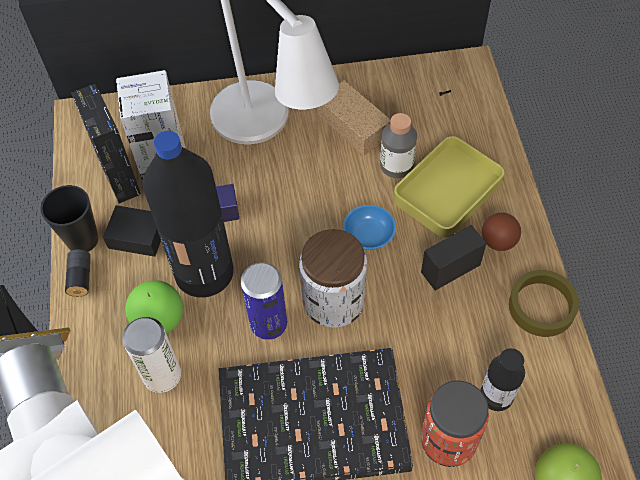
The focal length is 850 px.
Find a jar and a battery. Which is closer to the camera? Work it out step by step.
Jar: at (454, 423), depth ≈ 100.1 cm
Battery: at (77, 273), depth ≈ 122.3 cm
Depths: 100.1 < 122.3
Closer: jar
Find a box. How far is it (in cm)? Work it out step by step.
Position in the image: (354, 118)
Edges: (341, 134), (369, 102)
Span in the image = √((369 − 341)² + (134 − 102)²) = 43 px
Real span ≈ 6.8 cm
Depth = focal length × real span ÷ span in the image = 850 × 6.8 ÷ 43 = 134.4 cm
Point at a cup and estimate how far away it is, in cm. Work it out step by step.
Position in the image: (67, 211)
Edges: (52, 190), (96, 244)
Span in the image = √((96 − 52)² + (244 − 190)²) = 70 px
Real span ≈ 10.4 cm
Depth = focal length × real span ÷ span in the image = 850 × 10.4 ÷ 70 = 126.3 cm
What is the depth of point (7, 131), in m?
2.419
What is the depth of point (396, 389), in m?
1.125
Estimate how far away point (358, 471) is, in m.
1.071
